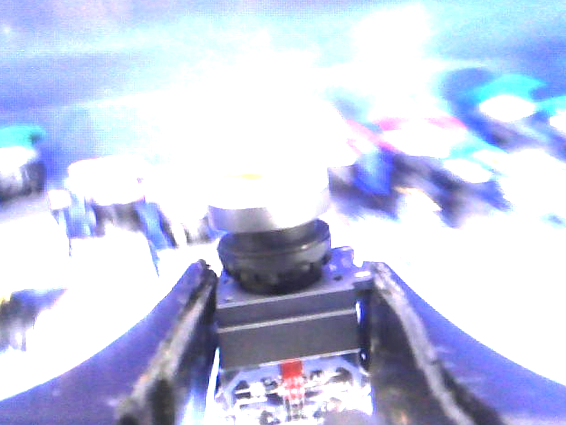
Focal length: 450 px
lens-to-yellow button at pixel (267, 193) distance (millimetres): 96
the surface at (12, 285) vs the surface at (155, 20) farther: surface at (12, 285)
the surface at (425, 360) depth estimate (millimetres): 72
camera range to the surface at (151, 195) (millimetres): 226
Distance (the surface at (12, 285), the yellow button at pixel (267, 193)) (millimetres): 178
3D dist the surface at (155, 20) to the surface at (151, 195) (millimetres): 86
